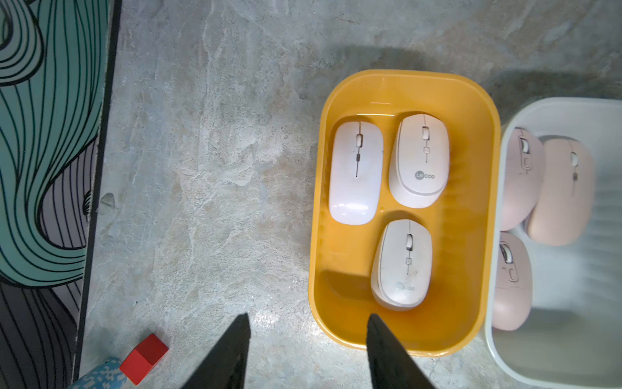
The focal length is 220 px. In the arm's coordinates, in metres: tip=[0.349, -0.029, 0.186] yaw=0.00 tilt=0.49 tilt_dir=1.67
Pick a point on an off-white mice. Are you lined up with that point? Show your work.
Off-white mice: at (357, 146)
Where the gripper would land: (313, 259)
Error right in the picture ≈ 0.049 m
Error up in the picture ≈ 0.108 m
Picture right, in the arm's axes = (cos(yaw), sin(yaw)) = (cos(0.00), sin(0.00)) = (1.000, 0.000)
Picture up, in the arm's axes = (-sin(yaw), cos(yaw)) = (0.000, 1.000)
Move = error right × picture right + error up × picture up = 0.049 × (1.000, 0.000) + 0.108 × (0.000, 1.000) = (0.049, 0.108) m
Target = tip + move = (0.349, -0.029) + (0.049, 0.108) = (0.398, 0.079) m
Distance to move = √(0.049² + 0.108²) = 0.119 m
Lined up (within 0.02 m)? 0.119 ≥ 0.02, so no
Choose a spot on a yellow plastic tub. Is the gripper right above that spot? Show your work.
Yellow plastic tub: at (376, 96)
Where the gripper would land: (313, 259)
Error right in the picture ≈ 0.067 m
Error up in the picture ≈ 0.155 m
Picture right, in the arm's axes = (cos(yaw), sin(yaw)) = (cos(0.00), sin(0.00)) = (1.000, 0.000)
Picture up, in the arm's axes = (-sin(yaw), cos(yaw)) = (0.000, 1.000)
Move = error right × picture right + error up × picture up = 0.067 × (1.000, 0.000) + 0.155 × (0.000, 1.000) = (0.067, 0.155) m
Target = tip + move = (0.349, -0.029) + (0.067, 0.155) = (0.416, 0.126) m
Distance to move = √(0.067² + 0.155²) = 0.169 m
Lined up (within 0.02 m)? 0.169 ≥ 0.02, so no
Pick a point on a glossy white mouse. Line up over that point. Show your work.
Glossy white mouse: at (420, 157)
Where the gripper would land: (313, 259)
Error right in the picture ≈ 0.115 m
Error up in the picture ≈ 0.095 m
Picture right, in the arm's axes = (cos(yaw), sin(yaw)) = (cos(0.00), sin(0.00)) = (1.000, 0.000)
Picture up, in the arm's axes = (-sin(yaw), cos(yaw)) = (0.000, 1.000)
Move = error right × picture right + error up × picture up = 0.115 × (1.000, 0.000) + 0.095 × (0.000, 1.000) = (0.115, 0.095) m
Target = tip + move = (0.349, -0.029) + (0.115, 0.095) = (0.464, 0.066) m
Distance to move = √(0.115² + 0.095²) = 0.149 m
Lined up before moving (within 0.02 m)? 0.149 ≥ 0.02, so no
